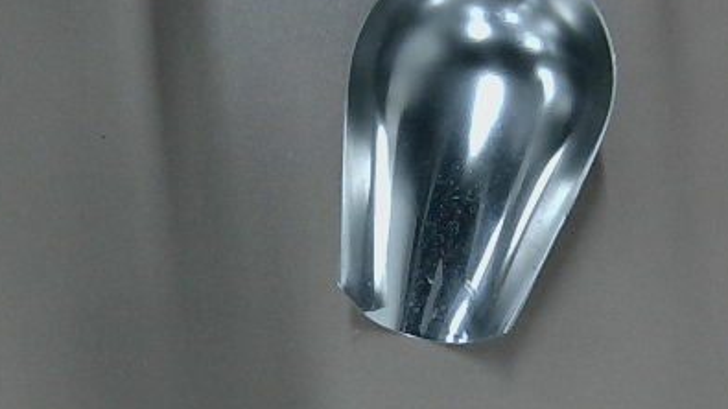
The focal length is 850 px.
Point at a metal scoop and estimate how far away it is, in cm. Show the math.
Location: (480, 94)
Edges: (349, 83), (606, 120)
Size in the image = √((606 − 349)² + (120 − 83)²) = 260 px
Physical size ≈ 9.7 cm
Depth = focal length × physical size / size in the image = 850 × 9.7 / 260 = 31.7 cm
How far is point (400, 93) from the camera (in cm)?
32.5
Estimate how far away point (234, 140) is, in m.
0.35
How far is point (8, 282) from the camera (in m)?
0.35
